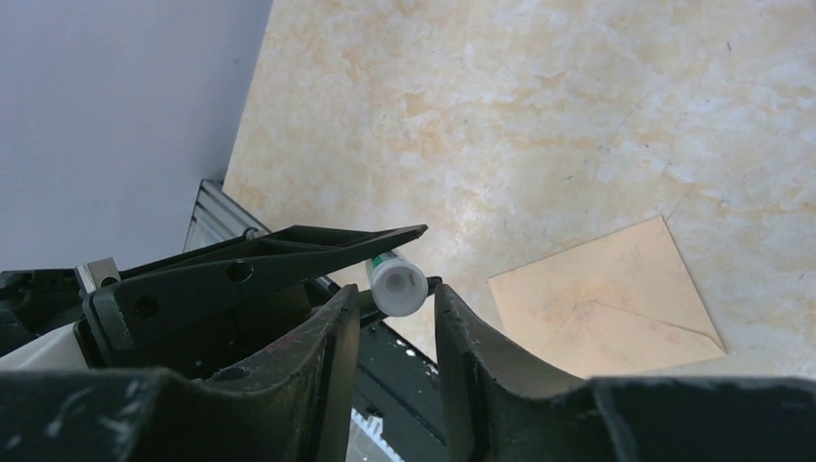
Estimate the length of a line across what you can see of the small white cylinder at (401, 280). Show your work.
True size ≈ 1.9 cm
Opposite edges: (372, 295), (421, 271)
Apparent size = √((421 − 372)² + (295 − 271)²) = 55 px
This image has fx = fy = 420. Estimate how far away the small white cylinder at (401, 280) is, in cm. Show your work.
Depth = focal length × true size ÷ apparent size = 420 × 1.9 ÷ 55 = 14.5 cm
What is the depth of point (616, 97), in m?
0.346
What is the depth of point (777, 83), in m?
0.286
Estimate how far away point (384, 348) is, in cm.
48.9
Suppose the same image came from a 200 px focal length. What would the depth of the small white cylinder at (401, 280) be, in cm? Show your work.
Depth = focal length × true size ÷ apparent size = 200 × 1.9 ÷ 55 = 6.9 cm
